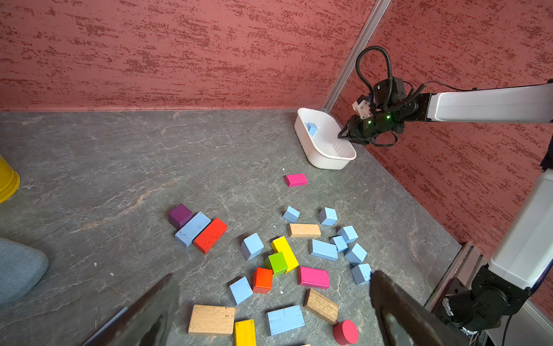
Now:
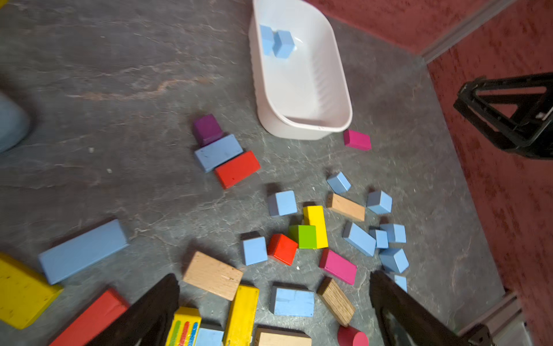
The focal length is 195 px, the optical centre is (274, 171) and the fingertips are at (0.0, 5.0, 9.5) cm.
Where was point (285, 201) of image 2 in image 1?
[252, 242]
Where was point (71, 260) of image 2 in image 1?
out of view
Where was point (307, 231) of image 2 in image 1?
[276, 257]
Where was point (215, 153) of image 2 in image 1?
[190, 230]
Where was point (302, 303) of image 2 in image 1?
[292, 317]
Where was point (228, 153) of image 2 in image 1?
[200, 226]
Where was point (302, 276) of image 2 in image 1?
[287, 297]
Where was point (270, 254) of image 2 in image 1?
[253, 287]
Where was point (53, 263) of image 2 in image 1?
out of view
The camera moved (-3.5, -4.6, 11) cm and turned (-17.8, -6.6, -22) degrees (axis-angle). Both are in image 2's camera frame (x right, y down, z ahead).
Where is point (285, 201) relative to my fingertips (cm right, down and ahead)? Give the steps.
Same point in image 1: (252, 242)
Lens distortion: small, but non-square pixels can throw off triangulation
Estimated depth ≈ 27.7 cm
Right of the camera ≈ 1.7 cm
Down from the camera ≈ 4.0 cm
Offset = (right, down, depth) − fingertips = (1.7, 4.0, 27.7) − (0.0, 5.0, 9.5) = (1.7, -1.0, 18.2) cm
Would the fingertips close on that exact spot? no
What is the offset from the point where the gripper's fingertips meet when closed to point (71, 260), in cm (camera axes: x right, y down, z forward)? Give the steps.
Same point in image 1: out of view, so can't triangulate
Estimated depth ≈ 18.1 cm
Right of the camera ≈ -18.9 cm
Down from the camera ≈ 7.8 cm
Offset = (right, down, depth) − fingertips = (-18.9, 7.8, 18.1) − (0.0, 5.0, 9.5) = (-18.9, 2.8, 8.6) cm
Would the fingertips close on that exact spot? no
